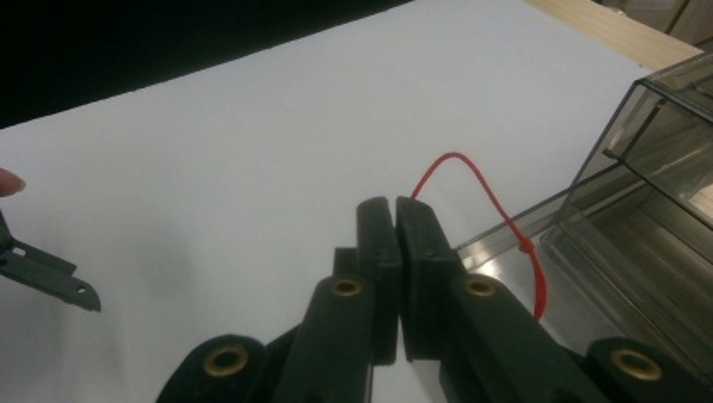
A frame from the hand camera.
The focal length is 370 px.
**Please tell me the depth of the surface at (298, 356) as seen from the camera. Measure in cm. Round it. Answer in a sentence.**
The range from the camera to the surface at (298, 356) is 5cm.

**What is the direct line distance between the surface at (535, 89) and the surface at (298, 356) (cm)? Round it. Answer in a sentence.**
The vector from the surface at (535, 89) to the surface at (298, 356) has a length of 29cm.

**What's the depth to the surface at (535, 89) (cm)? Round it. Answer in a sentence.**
The surface at (535, 89) is at a depth of 28cm.

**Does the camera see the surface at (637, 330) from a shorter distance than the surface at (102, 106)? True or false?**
True.

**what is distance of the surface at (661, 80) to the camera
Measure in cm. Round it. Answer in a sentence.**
The surface at (661, 80) is at a depth of 12cm.

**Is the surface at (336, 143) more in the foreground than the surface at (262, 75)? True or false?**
True.

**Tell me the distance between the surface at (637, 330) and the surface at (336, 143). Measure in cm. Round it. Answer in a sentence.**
Between the surface at (637, 330) and the surface at (336, 143), the distance is 20cm.

